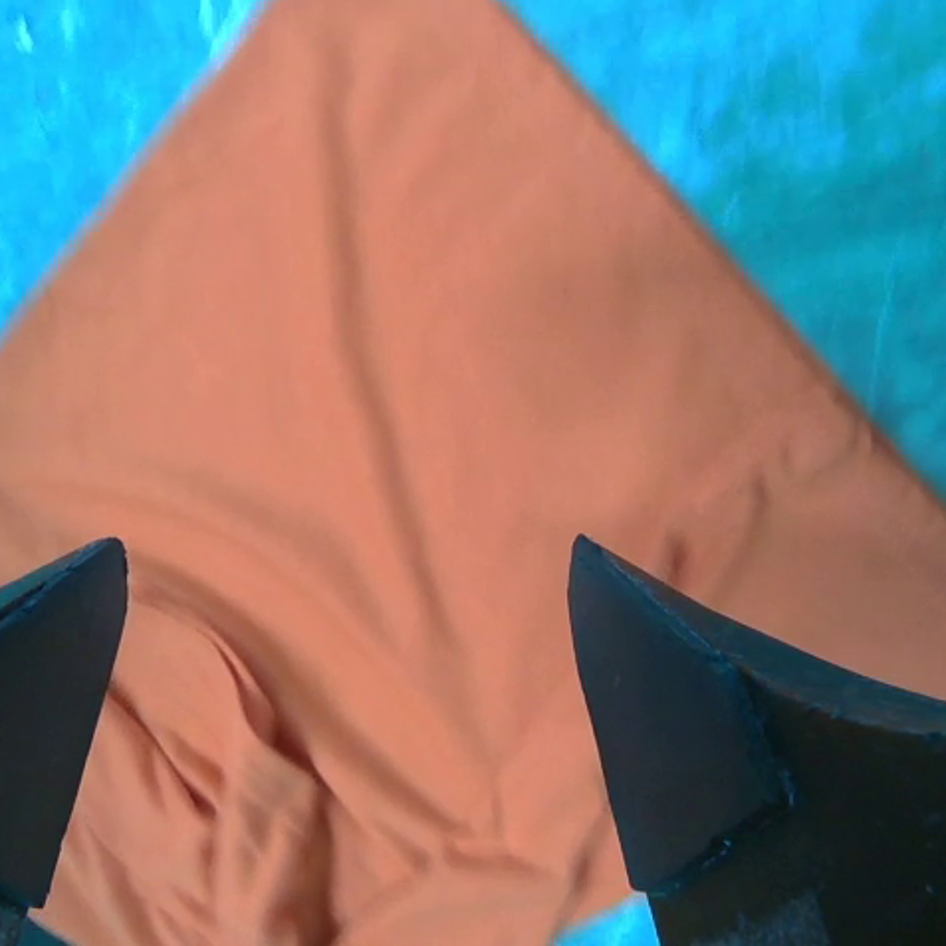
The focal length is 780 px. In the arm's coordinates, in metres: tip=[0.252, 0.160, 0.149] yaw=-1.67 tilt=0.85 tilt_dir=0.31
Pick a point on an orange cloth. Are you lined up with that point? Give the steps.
Orange cloth: pixel (391, 332)
Going straight down, the gripper lands at: (523, 479)
Gap right in the image ≈ -0.049 m
Gap up in the image ≈ 0.052 m
Image right, in the arm's axes = (cos(yaw), sin(yaw)) = (cos(-1.67), sin(-1.67)) = (-0.099, -0.995)
Image up, in the arm's axes = (-sin(yaw), cos(yaw)) = (0.995, -0.099)
Move = gap right × image right + gap up × image up = -0.049 × (-0.099, -0.995) + 0.052 × (0.995, -0.099) = (0.057, 0.044) m
Target = tip + move = (0.252, 0.160) + (0.057, 0.044) = (0.309, 0.204) m
Distance to move = √(0.057² + 0.044²) = 0.072 m
Lined up (within 0.02 m)? 0.072 ≥ 0.02, so no
